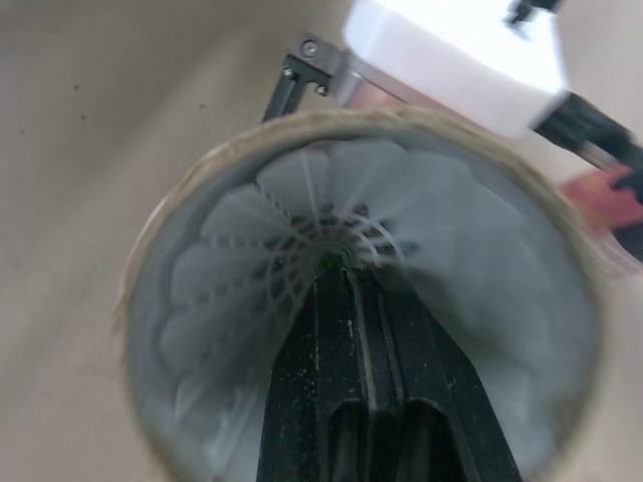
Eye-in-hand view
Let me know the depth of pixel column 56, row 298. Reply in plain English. The depth is 162 mm.
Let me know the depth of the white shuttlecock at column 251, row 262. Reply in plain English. The depth is 93 mm.
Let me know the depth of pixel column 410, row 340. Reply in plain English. The depth is 65 mm.
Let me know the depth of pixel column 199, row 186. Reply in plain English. The depth is 63 mm.
